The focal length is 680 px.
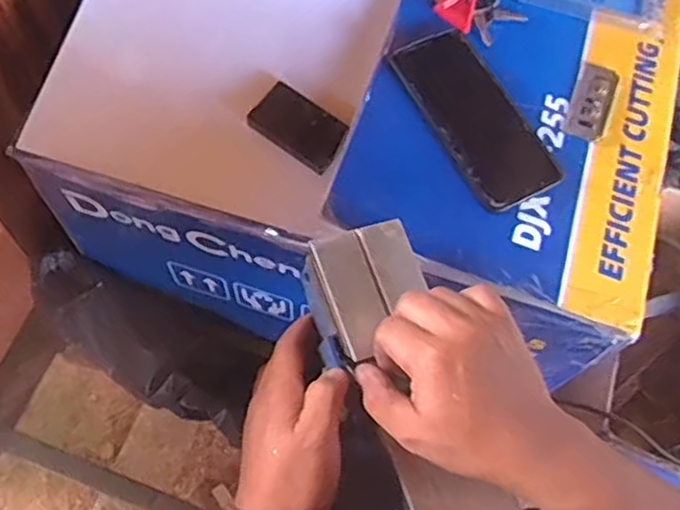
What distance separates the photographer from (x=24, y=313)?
0.89 metres

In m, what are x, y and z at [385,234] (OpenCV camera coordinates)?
(0.032, -0.015, 0.494)

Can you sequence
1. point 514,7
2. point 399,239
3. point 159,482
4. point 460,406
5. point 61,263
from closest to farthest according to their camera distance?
1. point 460,406
2. point 399,239
3. point 514,7
4. point 61,263
5. point 159,482

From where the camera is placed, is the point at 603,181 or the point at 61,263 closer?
the point at 603,181

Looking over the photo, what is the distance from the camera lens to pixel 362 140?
0.55m

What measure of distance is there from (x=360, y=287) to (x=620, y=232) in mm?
233

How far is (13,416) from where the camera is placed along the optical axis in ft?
3.41

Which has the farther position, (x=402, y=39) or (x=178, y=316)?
(x=178, y=316)

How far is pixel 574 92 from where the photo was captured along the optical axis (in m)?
0.61

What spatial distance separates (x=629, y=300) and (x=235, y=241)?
1.055 feet

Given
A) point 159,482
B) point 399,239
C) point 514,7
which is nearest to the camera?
point 399,239

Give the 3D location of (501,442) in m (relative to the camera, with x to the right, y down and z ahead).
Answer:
(0.089, 0.104, 0.384)

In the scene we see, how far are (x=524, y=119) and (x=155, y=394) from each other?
494mm

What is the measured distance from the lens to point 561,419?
1.335 ft

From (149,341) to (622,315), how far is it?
1.609ft

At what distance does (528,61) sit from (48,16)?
19.54 inches

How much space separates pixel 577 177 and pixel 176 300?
1.547 feet

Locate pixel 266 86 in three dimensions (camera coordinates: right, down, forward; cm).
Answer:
(-6.3, -14.5, 58.5)

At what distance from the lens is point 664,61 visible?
2.120 ft

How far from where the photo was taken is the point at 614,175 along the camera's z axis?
58.7cm

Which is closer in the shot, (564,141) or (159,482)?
(564,141)

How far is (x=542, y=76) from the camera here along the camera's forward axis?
61.7cm

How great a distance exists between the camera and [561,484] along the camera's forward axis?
38.7 centimetres
